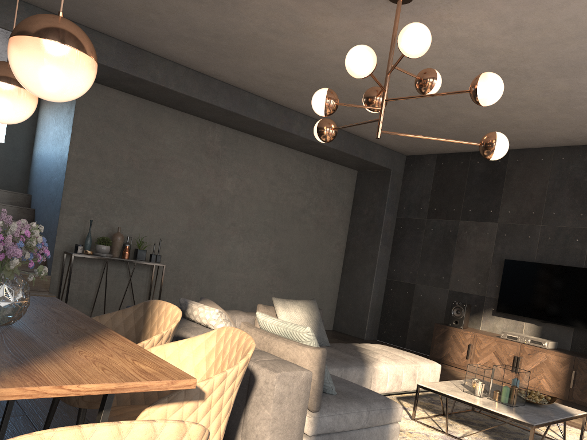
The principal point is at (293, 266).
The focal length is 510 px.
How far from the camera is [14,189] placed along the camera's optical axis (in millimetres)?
6821

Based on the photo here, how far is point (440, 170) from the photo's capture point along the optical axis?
7.72 m

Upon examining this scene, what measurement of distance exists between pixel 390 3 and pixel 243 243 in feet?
13.9

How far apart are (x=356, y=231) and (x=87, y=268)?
4358mm

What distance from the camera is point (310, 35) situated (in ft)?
14.3

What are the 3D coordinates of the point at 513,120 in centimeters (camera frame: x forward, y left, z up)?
(572, -248, 165)

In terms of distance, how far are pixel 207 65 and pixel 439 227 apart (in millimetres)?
4117

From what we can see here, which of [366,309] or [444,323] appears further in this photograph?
[366,309]

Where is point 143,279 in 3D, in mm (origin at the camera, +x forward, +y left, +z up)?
(6380, 1889, -163)

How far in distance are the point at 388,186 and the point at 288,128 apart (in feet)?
7.25

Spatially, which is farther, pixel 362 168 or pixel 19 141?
pixel 362 168

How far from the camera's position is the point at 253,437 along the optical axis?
102 inches

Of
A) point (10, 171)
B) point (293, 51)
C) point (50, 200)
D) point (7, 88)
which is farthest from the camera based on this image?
point (10, 171)

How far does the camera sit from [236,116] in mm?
6239

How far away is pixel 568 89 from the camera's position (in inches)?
182

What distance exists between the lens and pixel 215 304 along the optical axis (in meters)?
4.15

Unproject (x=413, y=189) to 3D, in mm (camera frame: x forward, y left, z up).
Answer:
(8061, -1912, 1227)

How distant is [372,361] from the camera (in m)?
4.45

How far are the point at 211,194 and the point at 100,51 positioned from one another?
2316 millimetres

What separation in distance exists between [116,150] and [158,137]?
57cm

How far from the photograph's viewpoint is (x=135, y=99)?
19.9ft

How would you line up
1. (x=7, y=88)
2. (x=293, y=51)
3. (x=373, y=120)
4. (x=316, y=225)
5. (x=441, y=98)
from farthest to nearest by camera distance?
1. (x=316, y=225)
2. (x=441, y=98)
3. (x=293, y=51)
4. (x=373, y=120)
5. (x=7, y=88)

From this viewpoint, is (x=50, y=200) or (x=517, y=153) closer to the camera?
(x=50, y=200)
